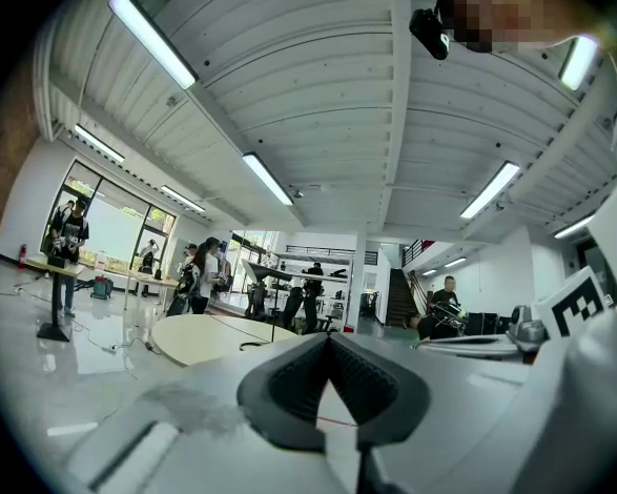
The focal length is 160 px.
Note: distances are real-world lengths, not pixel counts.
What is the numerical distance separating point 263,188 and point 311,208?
977 mm

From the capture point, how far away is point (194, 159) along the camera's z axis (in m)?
2.016

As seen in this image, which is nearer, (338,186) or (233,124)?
(233,124)

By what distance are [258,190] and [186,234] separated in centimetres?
276.7

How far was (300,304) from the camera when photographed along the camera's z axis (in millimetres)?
2311

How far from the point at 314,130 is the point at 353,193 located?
118.6 centimetres

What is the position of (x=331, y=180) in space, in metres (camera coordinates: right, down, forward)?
(0.322, -0.961, 2.162)

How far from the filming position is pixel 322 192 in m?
2.506

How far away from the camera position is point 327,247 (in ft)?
14.799

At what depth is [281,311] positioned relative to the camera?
8.712ft

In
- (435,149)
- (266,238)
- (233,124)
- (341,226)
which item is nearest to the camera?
(435,149)

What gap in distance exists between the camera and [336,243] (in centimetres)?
447.5

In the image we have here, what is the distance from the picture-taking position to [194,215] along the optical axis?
3.911m

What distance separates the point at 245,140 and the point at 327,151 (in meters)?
0.993

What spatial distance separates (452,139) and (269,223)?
12.428ft

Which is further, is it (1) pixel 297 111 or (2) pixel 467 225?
(2) pixel 467 225

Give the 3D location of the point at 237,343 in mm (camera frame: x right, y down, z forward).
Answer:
(-387, 506, 731)

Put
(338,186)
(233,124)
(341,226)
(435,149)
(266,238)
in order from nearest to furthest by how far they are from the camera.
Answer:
(435,149) < (233,124) < (338,186) < (341,226) < (266,238)

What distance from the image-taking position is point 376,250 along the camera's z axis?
449.6 cm

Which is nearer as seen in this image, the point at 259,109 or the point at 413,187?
the point at 259,109

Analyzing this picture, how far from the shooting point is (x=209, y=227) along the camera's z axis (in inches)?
169.55

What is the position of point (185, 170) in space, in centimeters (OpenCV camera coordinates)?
(-215.7, -133.2, 227.7)

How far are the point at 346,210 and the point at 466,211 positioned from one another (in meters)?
1.948
